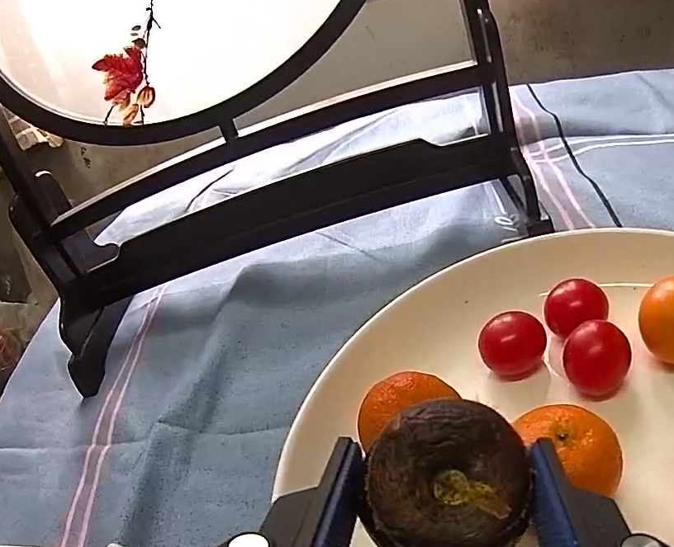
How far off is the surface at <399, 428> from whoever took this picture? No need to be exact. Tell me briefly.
Around 11 cm.

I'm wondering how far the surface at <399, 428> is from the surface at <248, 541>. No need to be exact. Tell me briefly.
About 4 cm, straight-line.

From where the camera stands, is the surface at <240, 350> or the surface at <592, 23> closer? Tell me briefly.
That's the surface at <240, 350>.

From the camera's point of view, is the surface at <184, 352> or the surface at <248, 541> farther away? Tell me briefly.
That's the surface at <184, 352>.

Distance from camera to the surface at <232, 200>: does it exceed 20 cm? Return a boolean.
true

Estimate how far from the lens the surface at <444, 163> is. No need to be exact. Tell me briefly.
Somewhere near 33 cm.

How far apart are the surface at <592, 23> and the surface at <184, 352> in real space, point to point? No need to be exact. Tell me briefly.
The distance is about 96 cm.

